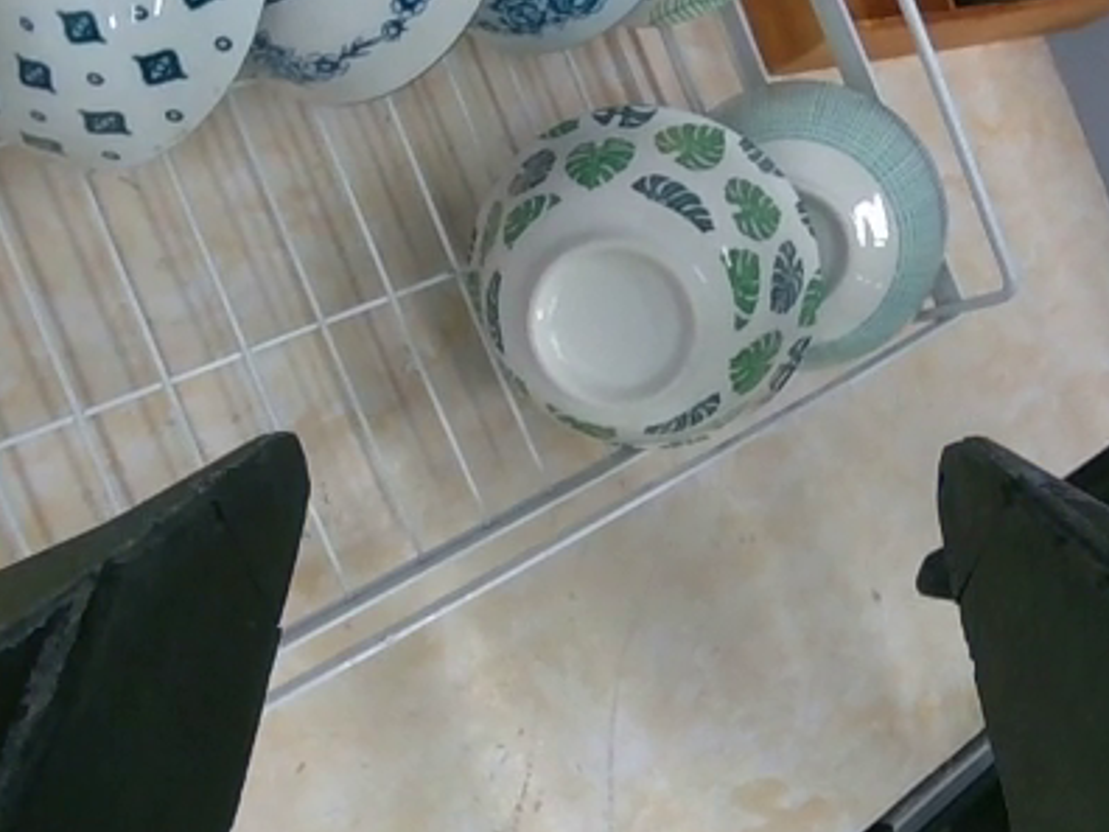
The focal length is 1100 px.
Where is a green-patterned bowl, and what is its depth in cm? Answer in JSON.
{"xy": [642, 284], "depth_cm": 32.7}
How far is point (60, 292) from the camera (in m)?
0.36
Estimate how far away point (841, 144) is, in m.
0.38
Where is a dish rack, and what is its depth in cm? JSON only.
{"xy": [37, 340], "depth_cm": 35.7}
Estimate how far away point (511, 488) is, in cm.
43.0
